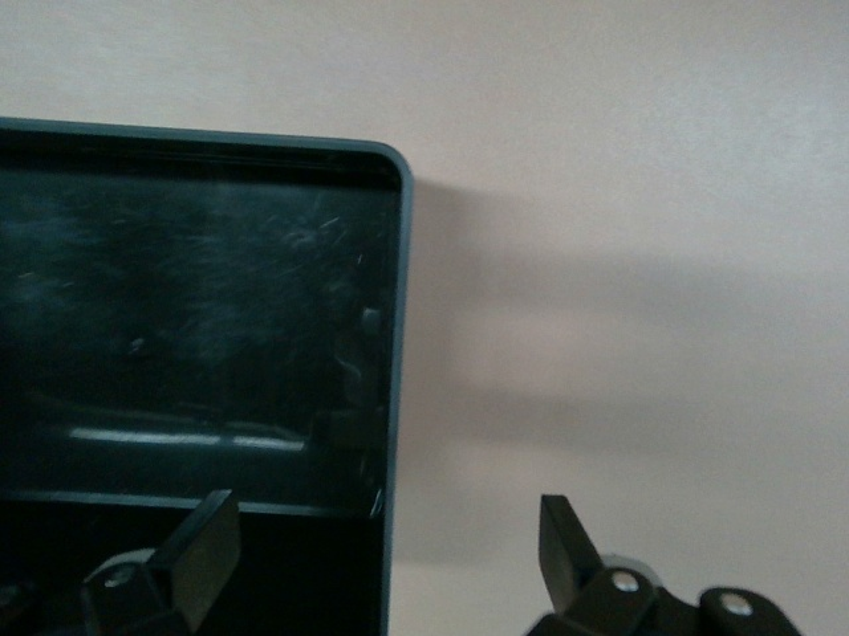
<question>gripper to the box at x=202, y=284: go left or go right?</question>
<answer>Left.</answer>
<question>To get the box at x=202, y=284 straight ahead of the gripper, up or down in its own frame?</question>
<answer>Up.</answer>
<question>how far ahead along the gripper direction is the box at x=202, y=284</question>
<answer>5.5 in.</answer>
